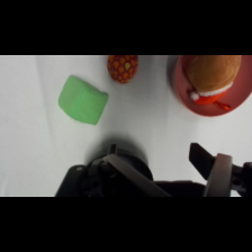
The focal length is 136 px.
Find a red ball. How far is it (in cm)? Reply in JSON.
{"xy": [123, 67], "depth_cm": 26.3}
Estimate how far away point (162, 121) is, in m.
0.352
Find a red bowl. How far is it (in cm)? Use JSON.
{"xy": [191, 100], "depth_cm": 32.6}
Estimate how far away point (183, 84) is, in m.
0.326
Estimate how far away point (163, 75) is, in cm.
32.3
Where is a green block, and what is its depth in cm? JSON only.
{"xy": [83, 99], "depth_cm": 28.5}
